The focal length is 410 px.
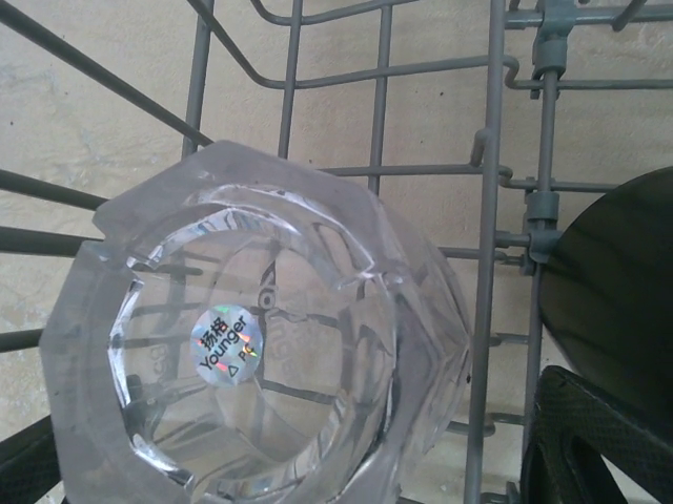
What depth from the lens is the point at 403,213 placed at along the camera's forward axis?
195 mm

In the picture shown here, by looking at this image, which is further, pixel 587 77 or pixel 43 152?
pixel 43 152

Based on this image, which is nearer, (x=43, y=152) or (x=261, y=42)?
(x=261, y=42)

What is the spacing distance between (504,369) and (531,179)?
3.35 inches

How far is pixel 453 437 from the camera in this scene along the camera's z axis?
0.183 meters

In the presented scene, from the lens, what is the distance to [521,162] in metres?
0.187

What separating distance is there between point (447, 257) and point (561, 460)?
0.117 meters

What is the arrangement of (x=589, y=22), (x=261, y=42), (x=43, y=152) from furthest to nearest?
(x=43, y=152), (x=261, y=42), (x=589, y=22)

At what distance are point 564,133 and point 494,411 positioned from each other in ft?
0.421

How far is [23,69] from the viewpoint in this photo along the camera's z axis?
0.253 metres

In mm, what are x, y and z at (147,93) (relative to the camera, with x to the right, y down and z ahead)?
(-106, -89, 233)

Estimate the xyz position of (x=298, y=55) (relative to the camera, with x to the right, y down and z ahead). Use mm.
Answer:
(-18, -103, 216)

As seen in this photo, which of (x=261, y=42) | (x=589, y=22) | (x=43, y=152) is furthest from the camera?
(x=43, y=152)

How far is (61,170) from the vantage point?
240 mm

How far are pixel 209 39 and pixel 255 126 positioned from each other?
0.053m

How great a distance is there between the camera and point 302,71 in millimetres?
215

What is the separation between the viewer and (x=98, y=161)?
235 mm

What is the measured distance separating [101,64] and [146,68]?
0.103ft

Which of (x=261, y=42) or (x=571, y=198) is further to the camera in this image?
(x=261, y=42)

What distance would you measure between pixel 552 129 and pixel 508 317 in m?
0.084

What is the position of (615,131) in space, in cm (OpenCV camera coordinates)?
(12.6, -5.2, 18.0)

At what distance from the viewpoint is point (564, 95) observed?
0.185m

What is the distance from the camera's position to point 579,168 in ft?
0.594
